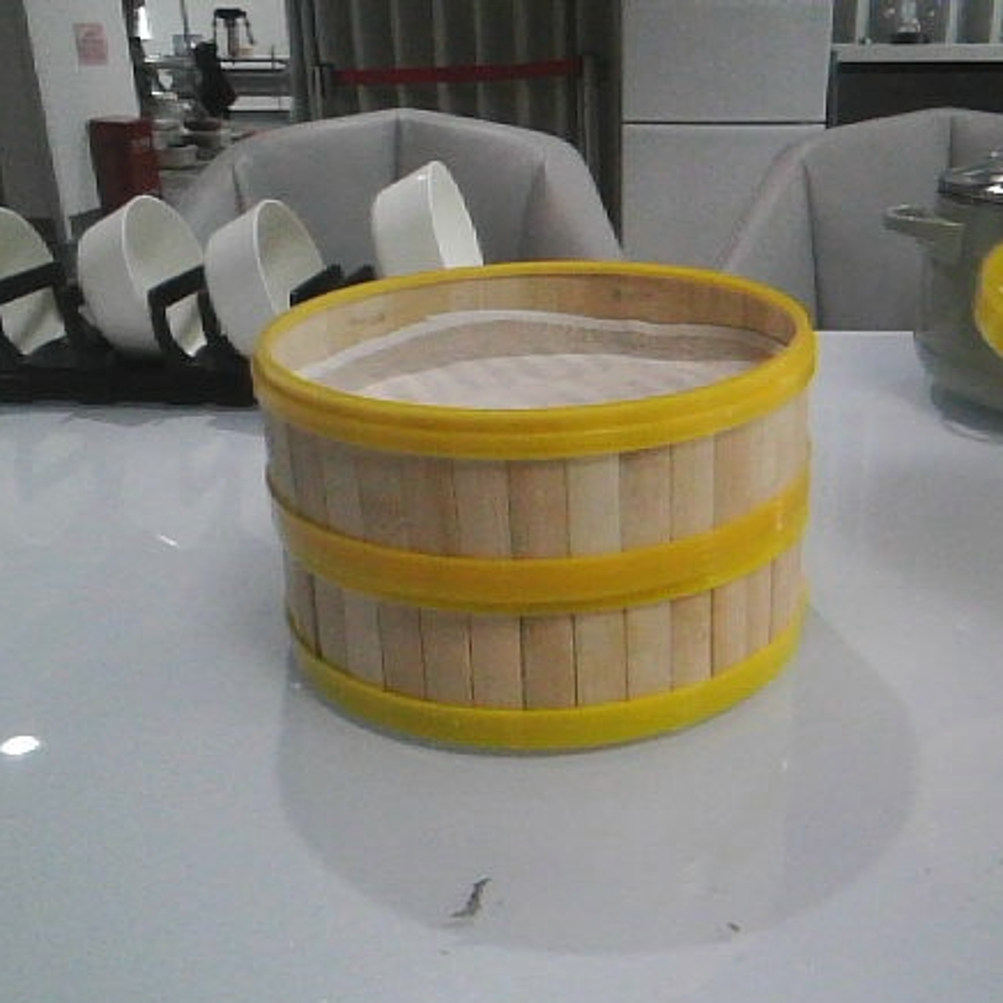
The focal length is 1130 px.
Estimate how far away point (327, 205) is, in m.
1.087
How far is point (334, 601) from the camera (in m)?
0.408
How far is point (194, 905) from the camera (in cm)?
33.7
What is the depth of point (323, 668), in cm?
42.4
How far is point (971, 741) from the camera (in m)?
0.411
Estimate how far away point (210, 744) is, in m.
0.413
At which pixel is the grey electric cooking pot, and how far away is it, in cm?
(955, 348), 71.6 cm
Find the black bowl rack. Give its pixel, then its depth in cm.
(37, 341), 85.1 cm
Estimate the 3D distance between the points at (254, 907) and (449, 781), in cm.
8.0
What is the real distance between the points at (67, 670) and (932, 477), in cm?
45.2
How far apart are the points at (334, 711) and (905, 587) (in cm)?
26.2
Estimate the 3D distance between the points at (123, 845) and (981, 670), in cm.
32.3
